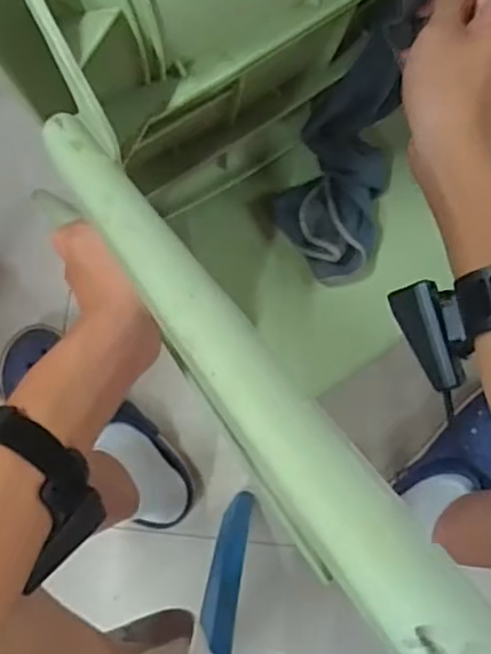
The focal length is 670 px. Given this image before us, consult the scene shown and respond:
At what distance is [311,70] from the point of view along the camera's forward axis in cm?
51.4

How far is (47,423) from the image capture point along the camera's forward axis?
36.6 centimetres

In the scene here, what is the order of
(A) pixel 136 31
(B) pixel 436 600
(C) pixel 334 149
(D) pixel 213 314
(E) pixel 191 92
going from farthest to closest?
(C) pixel 334 149, (E) pixel 191 92, (A) pixel 136 31, (D) pixel 213 314, (B) pixel 436 600

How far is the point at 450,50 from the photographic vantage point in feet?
1.282

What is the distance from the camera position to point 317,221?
55.9 centimetres

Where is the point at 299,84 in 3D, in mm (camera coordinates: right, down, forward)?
(42, -189, 517)

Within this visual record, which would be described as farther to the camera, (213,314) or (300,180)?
(300,180)

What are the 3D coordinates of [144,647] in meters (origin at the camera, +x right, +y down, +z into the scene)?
(-0.079, 0.251, 0.528)

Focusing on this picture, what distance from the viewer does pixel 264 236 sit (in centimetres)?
58.0

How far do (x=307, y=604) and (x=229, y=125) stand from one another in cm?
63.5

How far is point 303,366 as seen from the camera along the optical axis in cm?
53.6

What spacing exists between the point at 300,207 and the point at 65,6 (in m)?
0.283

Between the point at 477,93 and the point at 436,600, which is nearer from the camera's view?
the point at 436,600

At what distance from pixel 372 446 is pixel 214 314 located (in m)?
0.702

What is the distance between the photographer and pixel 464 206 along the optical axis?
1.262ft

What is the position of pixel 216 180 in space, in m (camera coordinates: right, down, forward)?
(-0.025, -0.127, 0.577)

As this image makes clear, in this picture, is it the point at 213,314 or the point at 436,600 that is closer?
the point at 436,600

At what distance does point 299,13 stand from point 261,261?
8.93 inches

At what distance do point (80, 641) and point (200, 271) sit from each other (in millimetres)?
288

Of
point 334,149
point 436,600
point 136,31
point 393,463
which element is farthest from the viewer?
point 393,463

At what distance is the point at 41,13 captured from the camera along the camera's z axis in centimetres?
29.9

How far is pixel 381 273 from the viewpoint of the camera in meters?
0.569

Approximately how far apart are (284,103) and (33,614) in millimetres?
396
